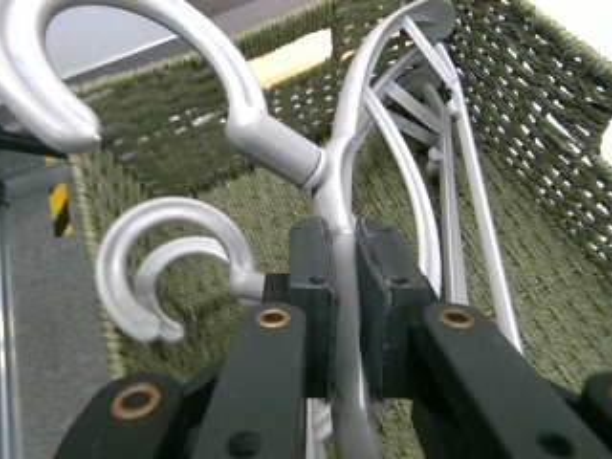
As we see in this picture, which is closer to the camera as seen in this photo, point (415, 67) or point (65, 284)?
point (415, 67)

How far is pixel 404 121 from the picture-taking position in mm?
292

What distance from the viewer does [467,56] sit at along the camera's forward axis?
285 millimetres

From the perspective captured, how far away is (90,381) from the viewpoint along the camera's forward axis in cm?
87.4

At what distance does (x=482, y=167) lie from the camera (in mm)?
306

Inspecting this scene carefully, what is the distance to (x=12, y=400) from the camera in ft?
2.850

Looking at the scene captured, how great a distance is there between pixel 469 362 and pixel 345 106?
12.0cm

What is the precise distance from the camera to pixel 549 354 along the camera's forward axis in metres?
0.240

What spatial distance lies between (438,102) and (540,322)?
15.5 cm

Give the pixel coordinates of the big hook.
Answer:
(220, 62)

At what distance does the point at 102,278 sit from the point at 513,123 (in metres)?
0.259

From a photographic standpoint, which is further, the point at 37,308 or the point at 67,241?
the point at 67,241

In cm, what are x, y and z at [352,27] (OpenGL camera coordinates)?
(3.1, 13.4, -27.4)

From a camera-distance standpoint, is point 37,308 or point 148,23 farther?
point 148,23

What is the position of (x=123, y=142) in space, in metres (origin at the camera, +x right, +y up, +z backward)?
(-0.118, 0.056, -0.264)

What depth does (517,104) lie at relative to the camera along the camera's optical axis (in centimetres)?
26.1

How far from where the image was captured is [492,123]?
29.3 cm
